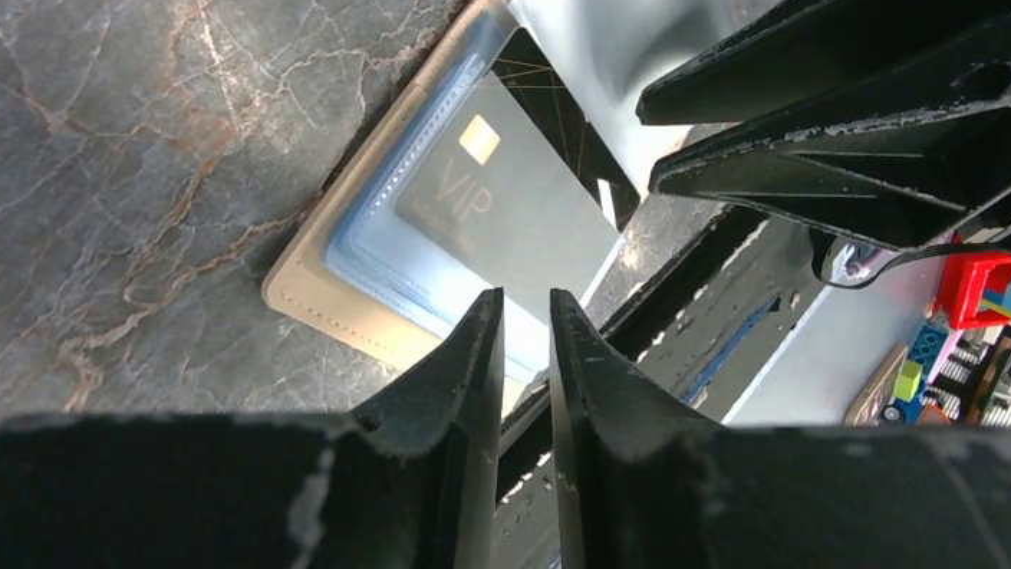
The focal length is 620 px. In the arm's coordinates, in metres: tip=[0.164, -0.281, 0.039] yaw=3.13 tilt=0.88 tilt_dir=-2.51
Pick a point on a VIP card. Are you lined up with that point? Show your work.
VIP card: at (504, 188)
Going straight down, the gripper lands at: (469, 273)
Offset right in the image: about 0.013 m
Offset up in the image: about 0.021 m
Image right, in the arm's axes = (cos(yaw), sin(yaw)) = (cos(3.13), sin(3.13)) = (-1.000, 0.012)
Image up, in the arm's axes = (-sin(yaw), cos(yaw)) = (-0.012, -1.000)
Move = offset right * image right + offset up * image up = 0.013 * (-1.000, 0.012) + 0.021 * (-0.012, -1.000) = (-0.013, -0.021) m
New position = tip + move = (0.164, -0.281) + (-0.013, -0.021) = (0.151, -0.302) m
Distance to move = sqrt((-0.013)^2 + (-0.021)^2) = 0.025 m
Lined up (within 0.02 m)? 0.025 >= 0.02, so no
